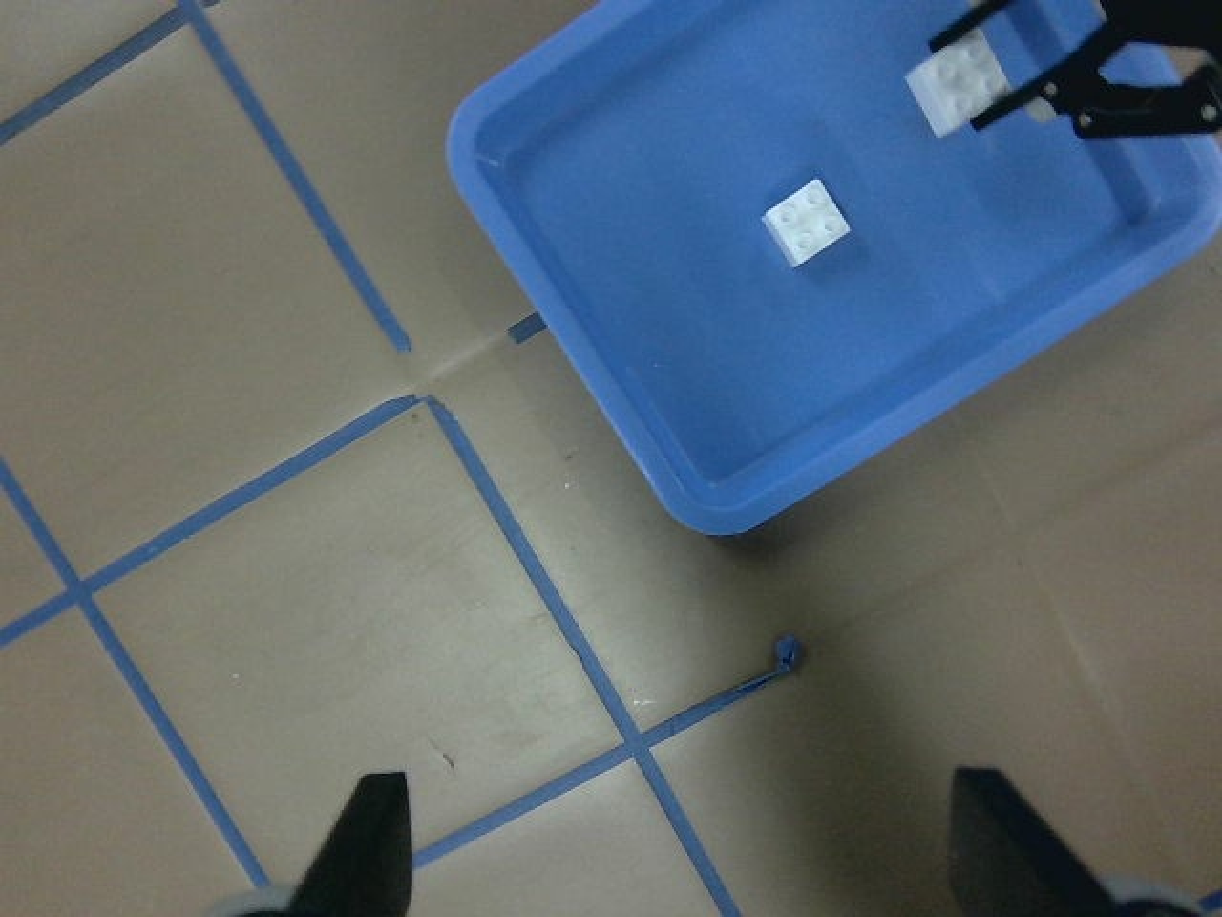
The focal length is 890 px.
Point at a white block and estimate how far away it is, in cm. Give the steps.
Position in the image: (804, 224)
Edges: (777, 242), (834, 204)
Span in the image = √((834 - 777)² + (242 - 204)²) = 69 px
Actual span ≈ 3.5 cm
Distance = focal length · actual span / span in the image = 890 · 3.5 / 69 = 45.1 cm
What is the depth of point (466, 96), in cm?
44.7
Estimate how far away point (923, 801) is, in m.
0.515
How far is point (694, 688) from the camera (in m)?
0.511
